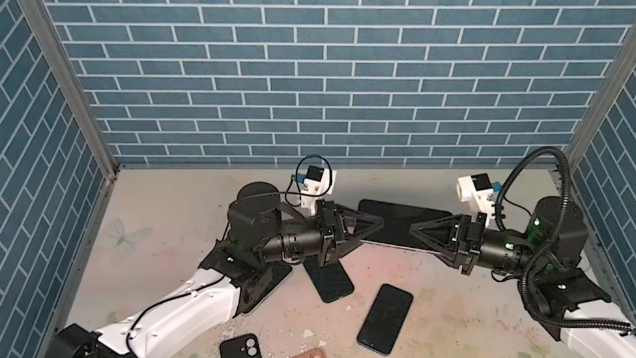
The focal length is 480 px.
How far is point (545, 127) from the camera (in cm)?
118.1
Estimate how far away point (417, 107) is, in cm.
113.6
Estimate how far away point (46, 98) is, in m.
1.00
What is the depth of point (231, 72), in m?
1.06
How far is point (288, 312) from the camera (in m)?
0.97
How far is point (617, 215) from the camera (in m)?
1.08
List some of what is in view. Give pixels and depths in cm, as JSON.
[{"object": "black phone", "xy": [380, 330], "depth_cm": 94.6}]
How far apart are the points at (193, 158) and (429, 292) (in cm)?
68.9
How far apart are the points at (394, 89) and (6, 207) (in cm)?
81.2
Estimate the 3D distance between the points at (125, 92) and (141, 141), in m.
0.15
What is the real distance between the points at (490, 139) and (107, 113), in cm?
93.8
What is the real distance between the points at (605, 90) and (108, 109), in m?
1.14
